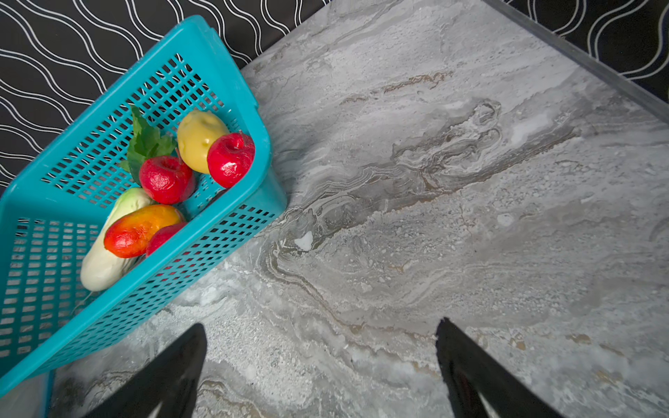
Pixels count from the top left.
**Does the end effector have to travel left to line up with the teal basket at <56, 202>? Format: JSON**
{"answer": true}

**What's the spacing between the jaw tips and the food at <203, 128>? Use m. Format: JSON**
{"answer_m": 0.276}

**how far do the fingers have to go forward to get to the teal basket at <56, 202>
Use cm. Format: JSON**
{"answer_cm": 23.7}

